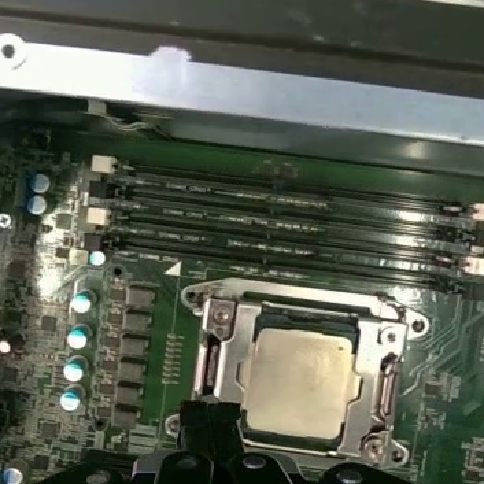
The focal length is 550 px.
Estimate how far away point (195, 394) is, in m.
0.224
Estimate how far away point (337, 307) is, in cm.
22.2
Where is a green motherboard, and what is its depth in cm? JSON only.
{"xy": [80, 239], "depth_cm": 22.7}
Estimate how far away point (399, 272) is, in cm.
22.2
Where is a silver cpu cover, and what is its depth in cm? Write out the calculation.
Pixel: (307, 358)
Edge pixels: (197, 362), (396, 387)
Apparent size = √((396 − 197)² + (387 − 362)²) = 201 px
Physical size ≈ 8.1 cm
Depth = focal length × physical size ÷ apparent size = 550 × 8.1 ÷ 201 = 22.2 cm
